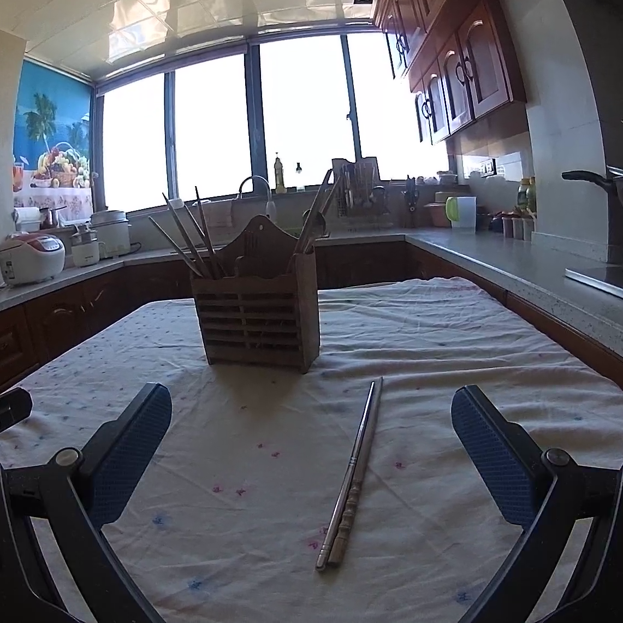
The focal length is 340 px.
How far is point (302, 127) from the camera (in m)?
2.094
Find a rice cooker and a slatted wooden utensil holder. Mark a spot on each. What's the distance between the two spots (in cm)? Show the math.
Rice cooker: pixel (28, 256), depth ≈ 103.0 cm
Slatted wooden utensil holder: pixel (258, 316), depth ≈ 39.1 cm
Difference across the image ≈ 111.9 cm
Depth difference = 103.0 − 39.1 = 63.9 cm
Distance = √(difference across the image² + depth difference²) = √(111.9² + 63.9²) = 128.9 cm
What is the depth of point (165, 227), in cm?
212.2
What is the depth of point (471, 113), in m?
1.080
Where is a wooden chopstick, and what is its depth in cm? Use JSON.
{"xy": [373, 397], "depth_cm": 31.7}
